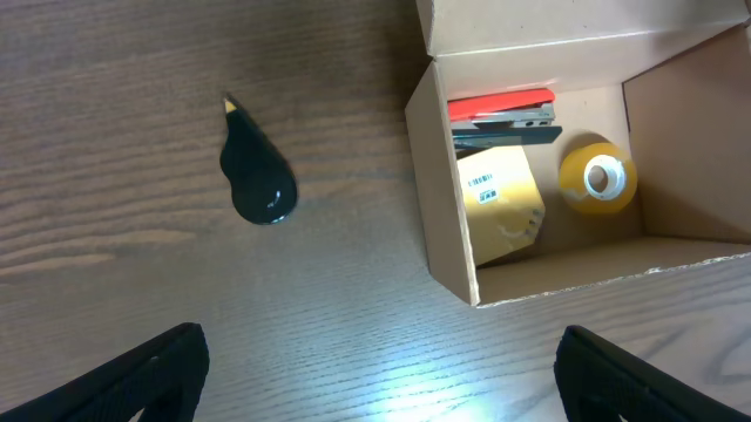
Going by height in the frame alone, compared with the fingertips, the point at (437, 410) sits lower.
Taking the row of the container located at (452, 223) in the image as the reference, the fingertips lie below it.
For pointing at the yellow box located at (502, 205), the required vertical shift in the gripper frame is down.
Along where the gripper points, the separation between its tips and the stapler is 21.7 cm.
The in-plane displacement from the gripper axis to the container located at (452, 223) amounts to 4.2 cm to the right and 2.8 cm down.
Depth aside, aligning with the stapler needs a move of 9.3 cm to the right and 1.4 cm up.
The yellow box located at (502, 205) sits 22.0 cm from the gripper's fingertips.
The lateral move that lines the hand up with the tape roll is 17.5 cm to the right.
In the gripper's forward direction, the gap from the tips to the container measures 11.9 cm.
